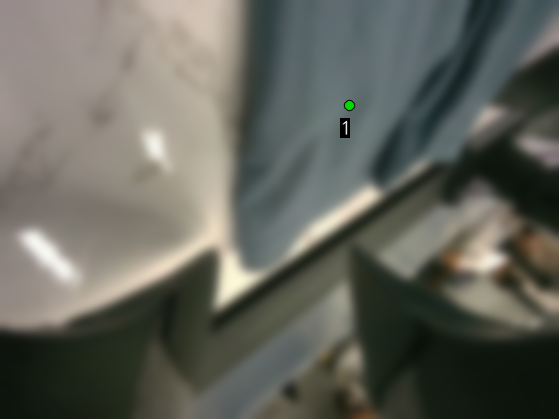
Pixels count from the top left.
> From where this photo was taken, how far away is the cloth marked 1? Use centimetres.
14.9 cm
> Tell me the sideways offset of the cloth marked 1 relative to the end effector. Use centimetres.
right 3.0 cm
